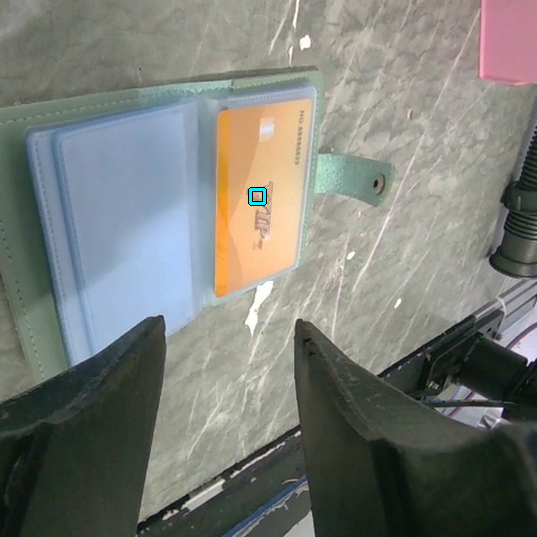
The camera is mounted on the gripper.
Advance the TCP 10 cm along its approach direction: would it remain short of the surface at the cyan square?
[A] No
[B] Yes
A
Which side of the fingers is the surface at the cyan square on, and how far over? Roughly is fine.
1 cm right
